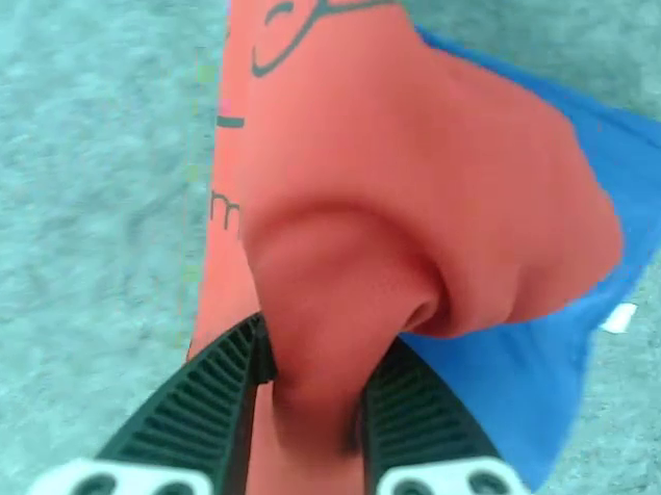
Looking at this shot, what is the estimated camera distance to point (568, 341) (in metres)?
0.23

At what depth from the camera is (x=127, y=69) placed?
0.23m

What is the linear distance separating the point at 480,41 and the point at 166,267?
19.5cm

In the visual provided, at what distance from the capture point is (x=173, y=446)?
0.08 meters

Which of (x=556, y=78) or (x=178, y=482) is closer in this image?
(x=178, y=482)

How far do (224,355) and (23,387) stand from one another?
203 millimetres

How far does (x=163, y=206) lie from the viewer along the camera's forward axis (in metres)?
0.24

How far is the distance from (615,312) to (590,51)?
5.37 inches

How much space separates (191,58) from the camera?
0.762 feet

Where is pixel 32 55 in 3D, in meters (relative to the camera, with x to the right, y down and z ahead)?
(-0.145, -0.094, 0.232)

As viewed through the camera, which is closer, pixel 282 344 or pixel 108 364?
pixel 282 344

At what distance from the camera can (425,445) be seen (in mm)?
84

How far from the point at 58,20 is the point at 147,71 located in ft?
0.16

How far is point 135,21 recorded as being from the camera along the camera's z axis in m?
0.23

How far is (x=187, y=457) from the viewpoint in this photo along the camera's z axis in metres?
0.08

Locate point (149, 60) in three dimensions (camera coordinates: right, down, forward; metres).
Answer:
(-0.088, -0.091, 0.232)

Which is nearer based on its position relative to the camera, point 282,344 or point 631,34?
point 282,344
